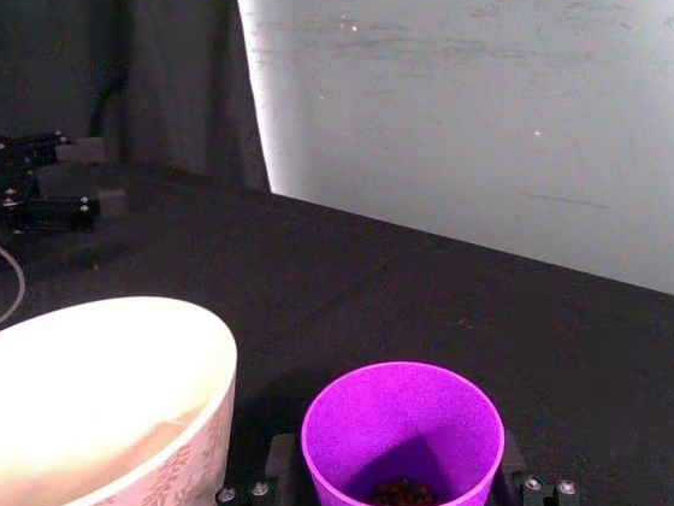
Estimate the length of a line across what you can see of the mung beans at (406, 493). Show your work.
Actual span ~ 2.1 cm
Opposite edges: (374, 493), (433, 493)
Span in the image = 433 - 374 = 59 px
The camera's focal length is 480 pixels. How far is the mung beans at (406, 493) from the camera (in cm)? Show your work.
Depth = focal length * actual span / span in the image = 480 * 2.1 / 59 = 17.1 cm
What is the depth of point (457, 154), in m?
0.757
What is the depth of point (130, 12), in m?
0.764
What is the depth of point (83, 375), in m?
0.245
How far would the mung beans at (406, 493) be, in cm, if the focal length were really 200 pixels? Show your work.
Depth = focal length * actual span / span in the image = 200 * 2.1 / 59 = 7.1 cm
